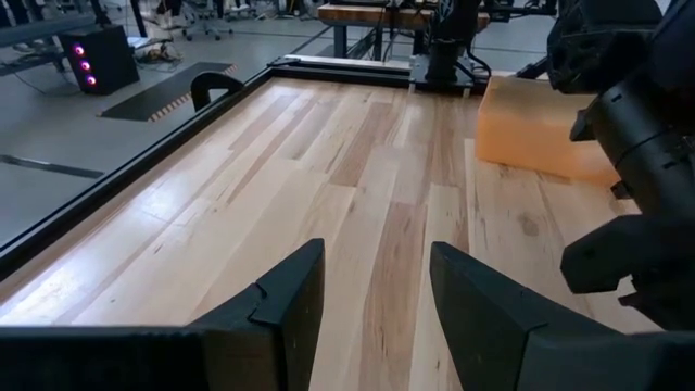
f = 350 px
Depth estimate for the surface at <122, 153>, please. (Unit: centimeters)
222.4 centimeters.
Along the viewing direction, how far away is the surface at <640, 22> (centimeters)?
Around 26.1 centimeters.
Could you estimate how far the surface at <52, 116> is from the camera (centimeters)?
Maybe 267.4 centimeters.
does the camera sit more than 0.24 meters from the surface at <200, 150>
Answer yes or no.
yes
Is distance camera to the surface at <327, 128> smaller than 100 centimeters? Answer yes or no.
yes
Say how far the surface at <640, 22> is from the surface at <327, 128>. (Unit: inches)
15.8 inches
